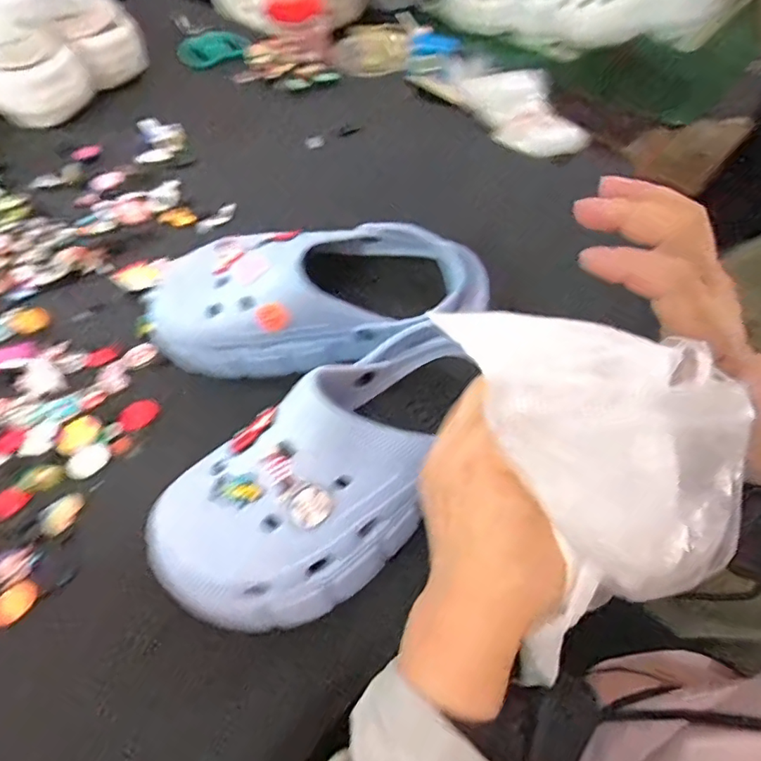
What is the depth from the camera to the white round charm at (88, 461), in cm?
41.8
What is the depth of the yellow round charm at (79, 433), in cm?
42.8
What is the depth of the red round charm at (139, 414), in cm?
43.9
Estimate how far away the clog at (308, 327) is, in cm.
42.0
